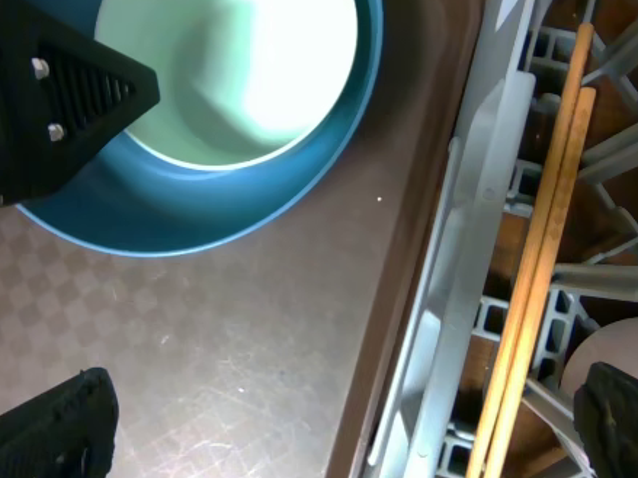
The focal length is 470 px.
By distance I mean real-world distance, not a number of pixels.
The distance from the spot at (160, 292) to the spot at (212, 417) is 2.8 in.
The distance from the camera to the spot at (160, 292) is 10.1 in.
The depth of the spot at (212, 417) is 9.8 in.
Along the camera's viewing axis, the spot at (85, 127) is 7.3 in out.
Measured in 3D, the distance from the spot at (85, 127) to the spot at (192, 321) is 4.5 in.
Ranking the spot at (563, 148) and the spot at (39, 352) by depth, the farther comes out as the spot at (39, 352).
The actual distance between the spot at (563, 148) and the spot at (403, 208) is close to 3.1 in.
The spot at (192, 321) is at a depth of 10.0 in.
